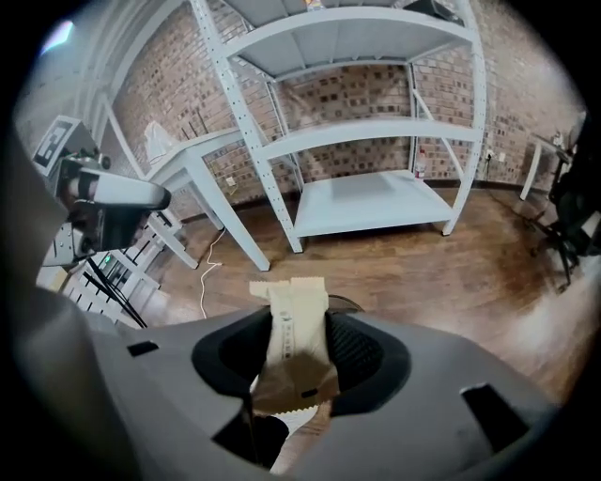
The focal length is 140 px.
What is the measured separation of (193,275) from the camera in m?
1.052

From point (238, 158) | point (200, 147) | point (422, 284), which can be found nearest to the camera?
point (200, 147)

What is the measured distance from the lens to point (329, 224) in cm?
72.6

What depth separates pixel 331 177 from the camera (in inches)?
46.32

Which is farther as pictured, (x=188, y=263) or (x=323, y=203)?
(x=188, y=263)

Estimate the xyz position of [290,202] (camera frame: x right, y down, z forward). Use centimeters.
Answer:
(-8.9, -36.5, 139.3)

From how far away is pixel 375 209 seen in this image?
71.3 cm

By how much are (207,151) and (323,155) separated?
88.7cm

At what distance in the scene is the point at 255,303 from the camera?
0.721m

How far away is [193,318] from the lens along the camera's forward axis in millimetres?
751

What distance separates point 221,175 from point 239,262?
1031 millimetres

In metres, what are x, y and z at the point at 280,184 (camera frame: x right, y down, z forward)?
(-0.188, -0.530, 1.331)

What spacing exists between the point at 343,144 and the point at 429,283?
108.2cm

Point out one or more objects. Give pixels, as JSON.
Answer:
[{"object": "paper wrapper", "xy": [293, 331]}]

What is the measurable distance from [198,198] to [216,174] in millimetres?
362

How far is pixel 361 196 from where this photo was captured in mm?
828

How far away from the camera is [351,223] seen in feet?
2.257

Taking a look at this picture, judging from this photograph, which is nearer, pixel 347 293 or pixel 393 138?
pixel 347 293
